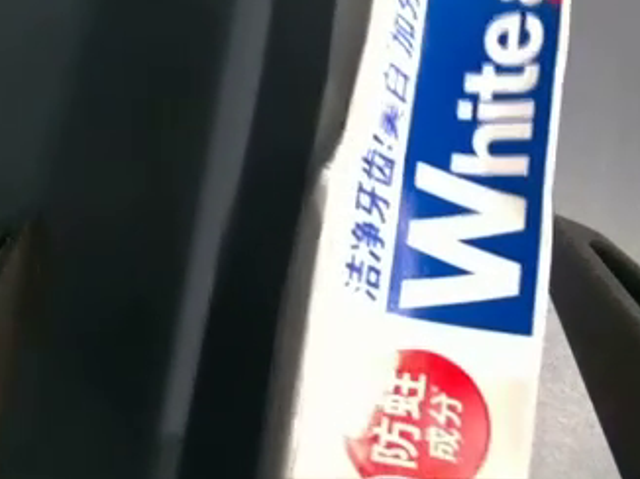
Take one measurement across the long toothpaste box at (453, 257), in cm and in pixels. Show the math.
Actual size ≈ 3.8 cm
Endpoints: (302, 242), (546, 267)
Size in pixels = √((546 - 302)² + (267 - 242)²) = 245 px
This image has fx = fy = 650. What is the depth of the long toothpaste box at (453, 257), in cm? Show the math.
Depth = focal length · actual size / size in pixels = 650 · 3.8 / 245 = 10.1 cm
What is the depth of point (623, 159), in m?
0.15
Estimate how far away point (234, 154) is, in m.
0.15
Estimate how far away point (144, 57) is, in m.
0.15
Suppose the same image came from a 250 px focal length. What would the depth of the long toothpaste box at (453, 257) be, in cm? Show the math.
Depth = focal length · actual size / size in pixels = 250 · 3.8 / 245 = 3.9 cm
